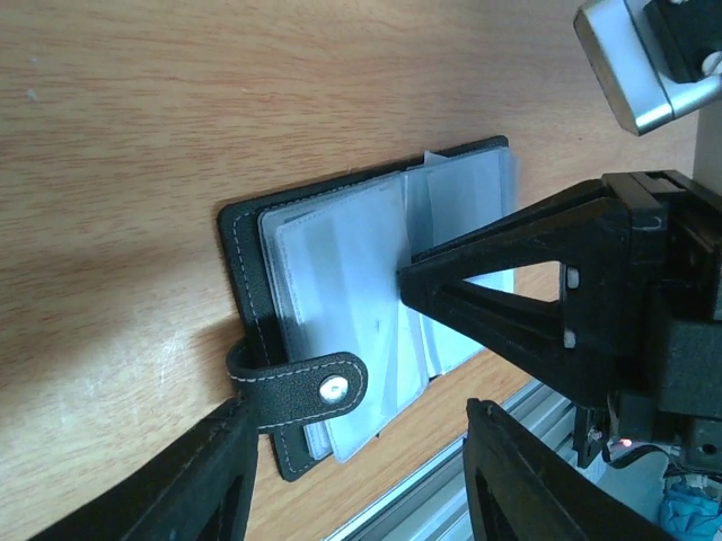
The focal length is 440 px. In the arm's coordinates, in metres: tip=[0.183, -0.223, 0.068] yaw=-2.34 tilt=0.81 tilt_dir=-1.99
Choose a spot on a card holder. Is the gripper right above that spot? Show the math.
Card holder: pixel (239, 231)
Where the gripper would land: (248, 359)
Offset right in the image ≈ 0.004 m
Offset up in the image ≈ 0.036 m
Image right, in the arm's axes = (cos(yaw), sin(yaw)) = (cos(-2.34), sin(-2.34)) = (-0.696, -0.718)
Image up, in the arm's axes = (-sin(yaw), cos(yaw)) = (0.718, -0.696)
Move = offset right · image right + offset up · image up = 0.004 · (-0.696, -0.718) + 0.036 · (0.718, -0.696) = (0.023, -0.028) m
Goal = tip + move = (0.183, -0.223) + (0.023, -0.028) = (0.206, -0.251) m
Distance to move = √(0.023² + (-0.028)²) = 0.036 m
Lined up (within 0.02 m)? 0.036 ≥ 0.02, so no
